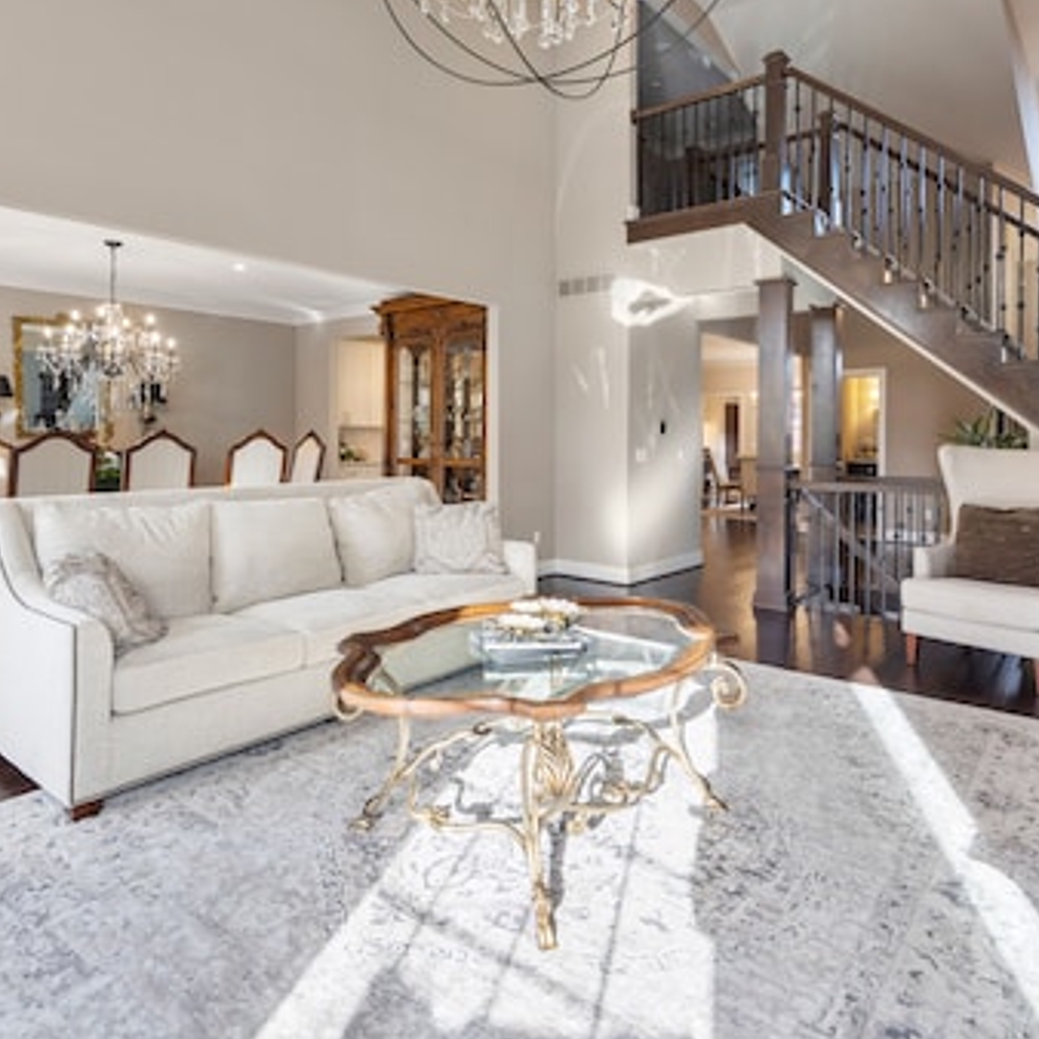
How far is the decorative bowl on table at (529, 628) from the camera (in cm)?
246.1
